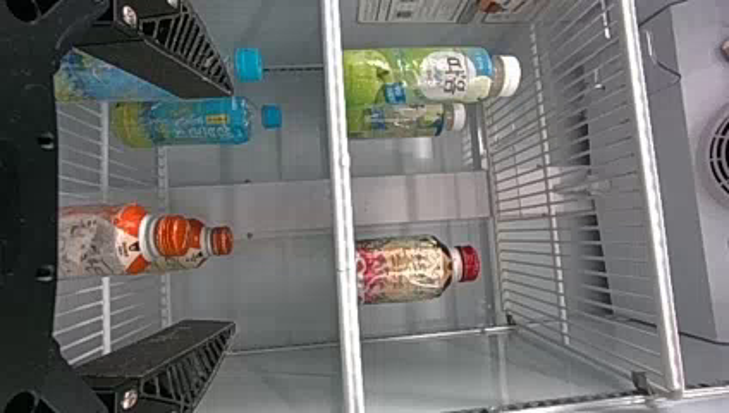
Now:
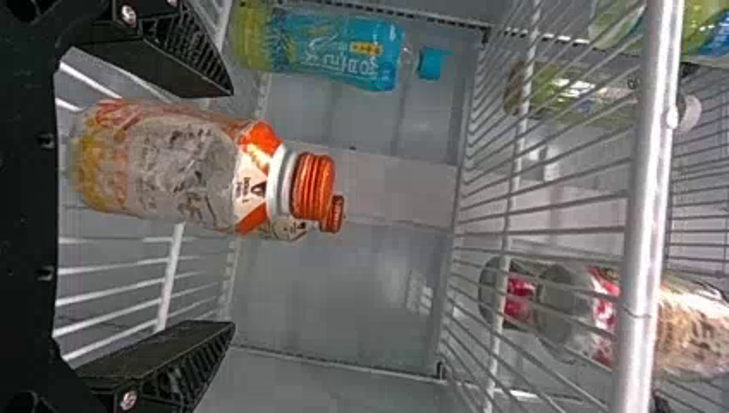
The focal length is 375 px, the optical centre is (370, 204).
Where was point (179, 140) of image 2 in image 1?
[77, 230]
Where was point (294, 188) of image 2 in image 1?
[157, 240]
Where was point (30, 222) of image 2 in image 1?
on the gripper
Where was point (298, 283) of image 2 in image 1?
[226, 295]
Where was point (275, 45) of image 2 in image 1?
[151, 129]
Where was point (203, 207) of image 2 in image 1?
[102, 265]
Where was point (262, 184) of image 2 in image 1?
[135, 244]
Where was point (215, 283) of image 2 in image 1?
[153, 311]
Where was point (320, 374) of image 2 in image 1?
[251, 359]
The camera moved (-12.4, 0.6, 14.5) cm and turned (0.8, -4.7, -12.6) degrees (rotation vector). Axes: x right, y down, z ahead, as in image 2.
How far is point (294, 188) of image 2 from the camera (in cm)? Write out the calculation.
In image 1: (157, 240)
Lens distortion: small
Corrected for the turn = (157, 240) rotated by (-0.8, 4.7, 12.6) degrees = (193, 202)
Parallax in x = 193 − 294 = -101 px
Pixels from centre = 193 − 370 = -177 px
Depth = (focal length × move right − pixels from centre × move ahead) / parallax = (375 × (-12.4) − (-177) × 14.5) / (-101) = (-4650 − (-2566.5)) / (-101) = -2083.5 / (-101) = 20.6 cm
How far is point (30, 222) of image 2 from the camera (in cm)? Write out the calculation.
In image 1: it moves with the camera, so can't triangulate
Depth by eye ≈ 7.5 cm
